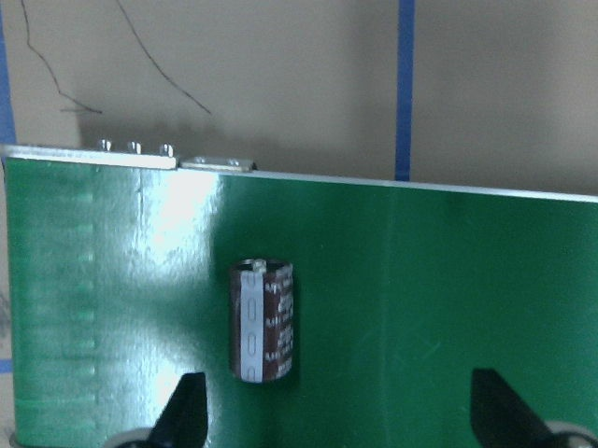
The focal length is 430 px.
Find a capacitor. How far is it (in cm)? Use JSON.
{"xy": [260, 322], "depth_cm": 20.3}
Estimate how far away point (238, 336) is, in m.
0.206
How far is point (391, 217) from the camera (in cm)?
21.4
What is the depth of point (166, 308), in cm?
21.0
